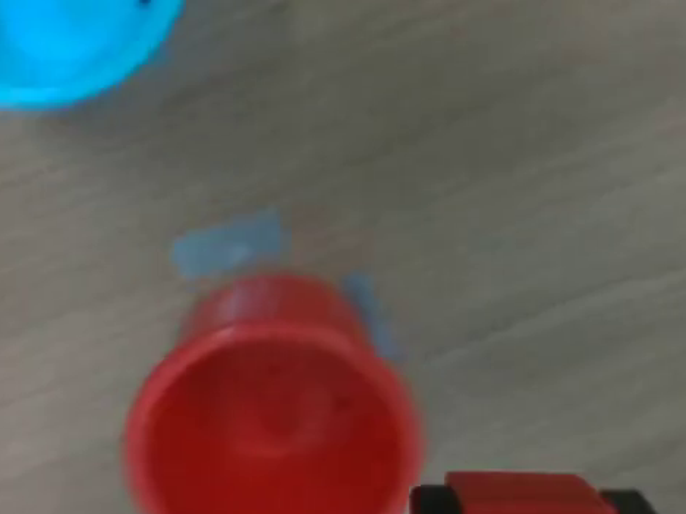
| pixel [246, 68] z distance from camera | 32.6 centimetres |
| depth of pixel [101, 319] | 35.2 centimetres |
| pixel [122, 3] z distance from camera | 31.1 centimetres |
